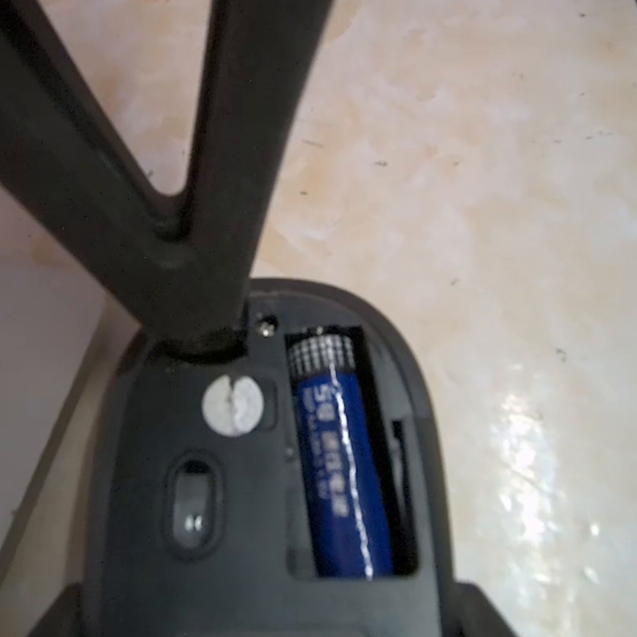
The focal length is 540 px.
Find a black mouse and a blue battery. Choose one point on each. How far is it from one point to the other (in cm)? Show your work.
Black mouse: pixel (195, 589), depth ≈ 7.6 cm
Blue battery: pixel (339, 452), depth ≈ 8.5 cm
Offset in the image plane ≈ 2.7 cm
Depth offset = 8.5 − 7.6 = 0.9 cm
Total distance = √(offset in the image plane² + depth offset²) = √(2.7² + 0.9²) = 2.8 cm
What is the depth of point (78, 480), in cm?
11.5
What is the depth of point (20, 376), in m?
0.121
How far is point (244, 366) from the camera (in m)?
0.092
